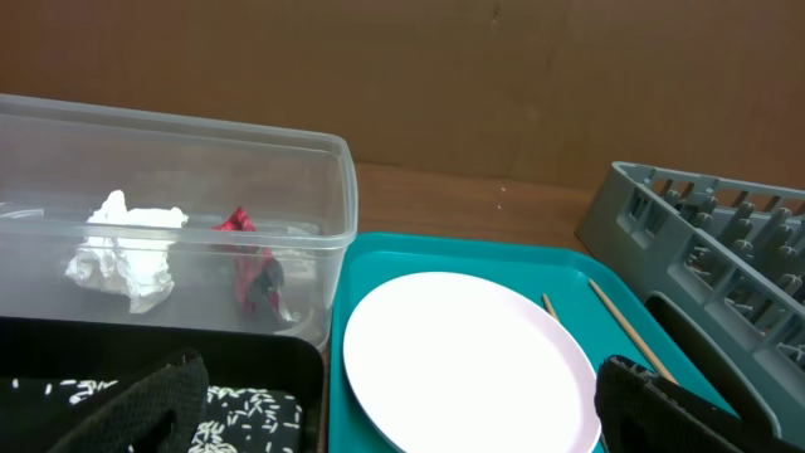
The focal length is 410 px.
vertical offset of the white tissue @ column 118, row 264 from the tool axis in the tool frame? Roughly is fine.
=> down 5 cm
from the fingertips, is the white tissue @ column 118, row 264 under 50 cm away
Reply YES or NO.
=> YES
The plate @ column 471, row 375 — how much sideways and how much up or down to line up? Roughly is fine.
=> right 5 cm; down 16 cm
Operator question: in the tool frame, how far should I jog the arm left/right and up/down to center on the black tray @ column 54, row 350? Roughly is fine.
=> left 20 cm; down 10 cm
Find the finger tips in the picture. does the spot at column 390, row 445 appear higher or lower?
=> lower
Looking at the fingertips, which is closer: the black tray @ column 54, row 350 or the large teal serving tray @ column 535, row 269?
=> the black tray
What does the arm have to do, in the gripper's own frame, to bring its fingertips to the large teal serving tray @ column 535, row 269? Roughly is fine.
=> right 14 cm; down 17 cm; forward 31 cm
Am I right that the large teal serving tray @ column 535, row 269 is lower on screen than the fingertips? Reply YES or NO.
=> NO
